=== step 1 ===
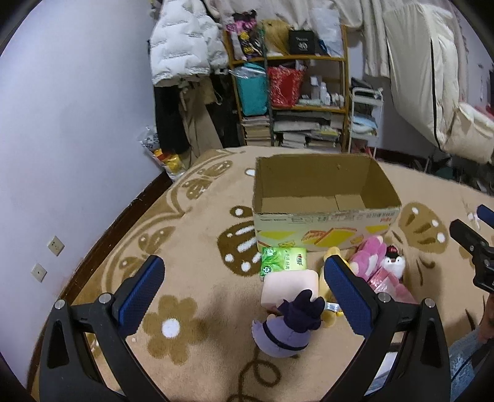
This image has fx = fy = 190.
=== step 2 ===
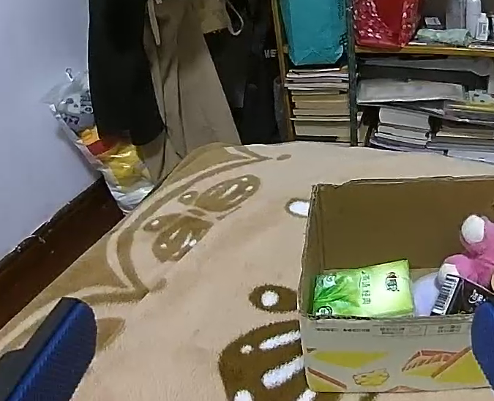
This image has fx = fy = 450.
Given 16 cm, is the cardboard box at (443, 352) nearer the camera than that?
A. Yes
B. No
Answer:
B.
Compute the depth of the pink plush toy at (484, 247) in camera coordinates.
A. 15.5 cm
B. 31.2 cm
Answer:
B.
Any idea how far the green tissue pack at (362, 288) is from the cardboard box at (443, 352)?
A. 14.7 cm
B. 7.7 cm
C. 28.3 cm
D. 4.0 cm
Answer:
B.
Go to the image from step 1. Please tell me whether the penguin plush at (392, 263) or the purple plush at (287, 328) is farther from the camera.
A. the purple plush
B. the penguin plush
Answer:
B.
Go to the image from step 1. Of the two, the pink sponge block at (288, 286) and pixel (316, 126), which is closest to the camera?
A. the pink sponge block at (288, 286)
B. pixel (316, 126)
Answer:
A.
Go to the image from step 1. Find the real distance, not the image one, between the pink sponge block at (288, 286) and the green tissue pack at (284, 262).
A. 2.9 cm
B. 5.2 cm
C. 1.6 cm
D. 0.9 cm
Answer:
B.
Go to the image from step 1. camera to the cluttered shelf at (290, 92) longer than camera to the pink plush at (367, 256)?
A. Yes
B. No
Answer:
A.
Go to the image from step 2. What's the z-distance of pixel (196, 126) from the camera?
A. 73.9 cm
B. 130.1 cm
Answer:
B.
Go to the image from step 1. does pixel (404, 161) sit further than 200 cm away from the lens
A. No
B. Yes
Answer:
A.
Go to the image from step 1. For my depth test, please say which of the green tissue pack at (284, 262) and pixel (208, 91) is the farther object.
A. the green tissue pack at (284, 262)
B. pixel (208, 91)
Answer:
B.
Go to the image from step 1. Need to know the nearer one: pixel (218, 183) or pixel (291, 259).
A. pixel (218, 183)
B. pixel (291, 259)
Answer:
B.
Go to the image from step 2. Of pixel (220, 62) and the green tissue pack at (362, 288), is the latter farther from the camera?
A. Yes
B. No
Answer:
B.
